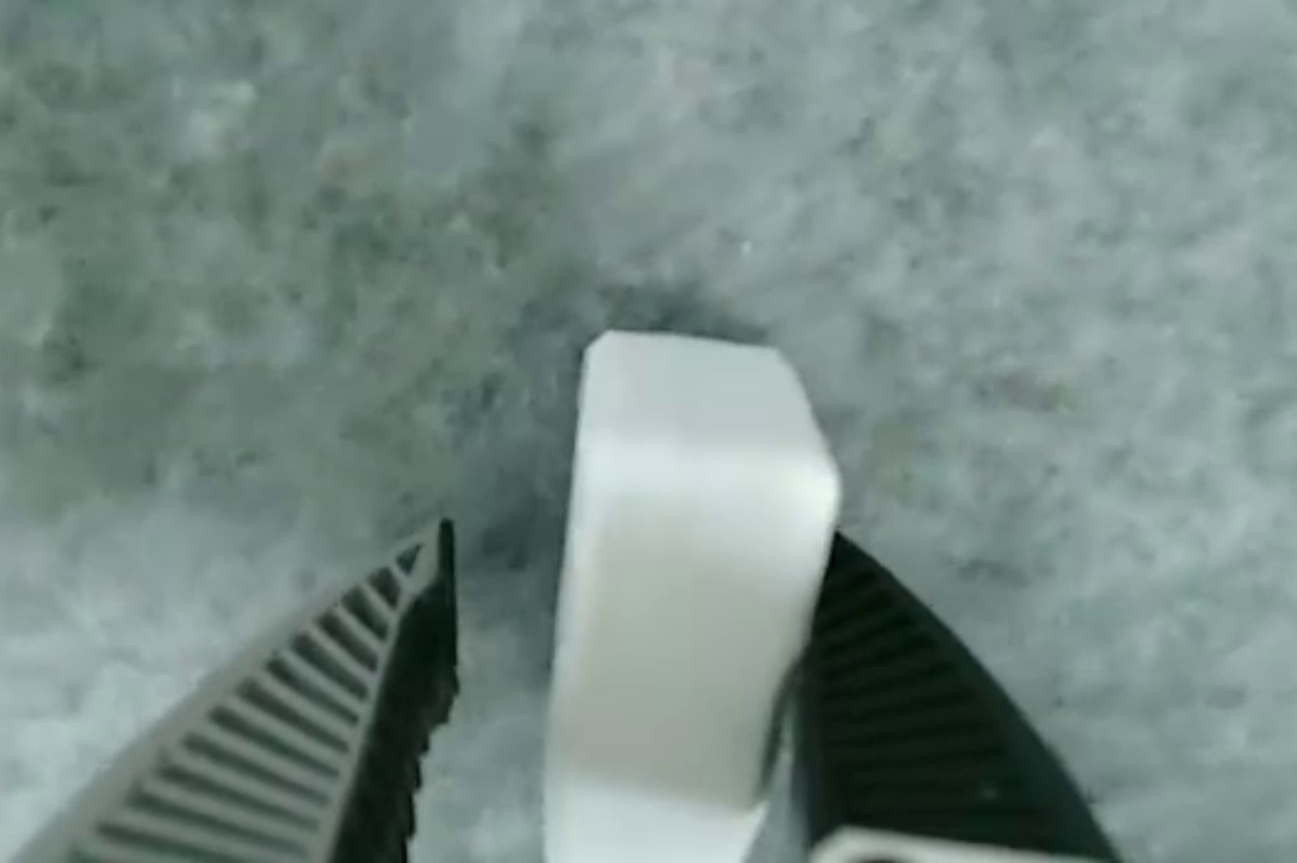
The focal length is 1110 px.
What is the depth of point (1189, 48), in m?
0.103
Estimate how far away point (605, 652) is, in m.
0.098
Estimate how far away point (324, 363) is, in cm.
11.8
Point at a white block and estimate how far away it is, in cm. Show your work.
Location: (703, 504)
Opposite edges: (561, 608), (808, 634)
Apparent size = √((808 - 561)² + (634 - 608)²) = 248 px
True size ≈ 2.2 cm
Depth = focal length × true size / apparent size = 1110 × 2.2 / 248 = 9.8 cm
